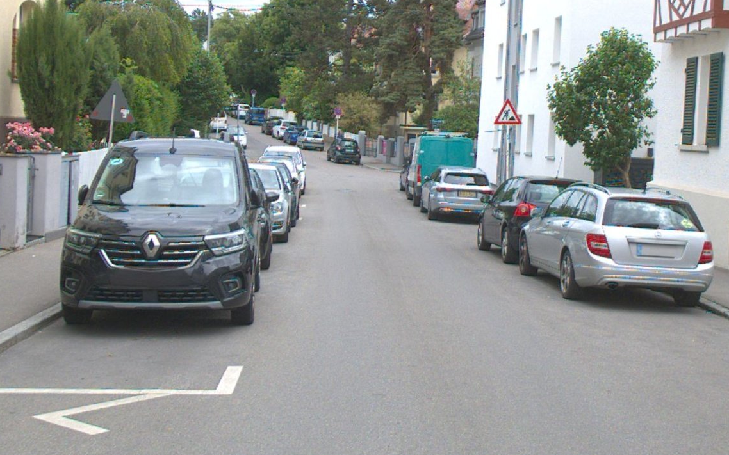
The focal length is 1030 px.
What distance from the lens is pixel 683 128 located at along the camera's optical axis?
20230 millimetres

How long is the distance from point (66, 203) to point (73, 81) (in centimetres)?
347

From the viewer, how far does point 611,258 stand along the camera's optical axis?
12.5m

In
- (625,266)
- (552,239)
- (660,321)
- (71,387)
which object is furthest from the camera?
(552,239)

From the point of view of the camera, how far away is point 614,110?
26.0 meters

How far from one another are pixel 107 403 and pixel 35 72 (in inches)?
565

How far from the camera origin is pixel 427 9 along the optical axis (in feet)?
215

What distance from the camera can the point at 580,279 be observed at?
13.1 m

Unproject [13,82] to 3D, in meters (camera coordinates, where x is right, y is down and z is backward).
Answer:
(-6.91, -2.72, -20.49)

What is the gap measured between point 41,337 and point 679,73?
1494 cm

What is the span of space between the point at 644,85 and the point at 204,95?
1862 cm

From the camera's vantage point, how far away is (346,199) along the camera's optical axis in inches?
1446

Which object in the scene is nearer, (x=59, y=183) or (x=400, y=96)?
(x=59, y=183)

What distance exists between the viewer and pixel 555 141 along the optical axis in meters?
31.2

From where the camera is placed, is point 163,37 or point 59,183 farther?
point 163,37

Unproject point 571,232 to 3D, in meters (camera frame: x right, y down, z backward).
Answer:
(2.68, 0.06, -13.38)

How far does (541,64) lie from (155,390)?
27.4 metres

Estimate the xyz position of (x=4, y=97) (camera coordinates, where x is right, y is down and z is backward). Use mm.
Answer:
(-7064, -2450, -20512)

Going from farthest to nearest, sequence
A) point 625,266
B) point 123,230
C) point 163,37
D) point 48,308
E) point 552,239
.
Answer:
point 163,37
point 552,239
point 625,266
point 48,308
point 123,230

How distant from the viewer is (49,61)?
20.0 meters

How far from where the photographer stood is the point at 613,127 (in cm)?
2563

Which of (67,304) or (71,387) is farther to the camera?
(67,304)

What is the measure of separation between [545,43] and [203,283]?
24.9 meters
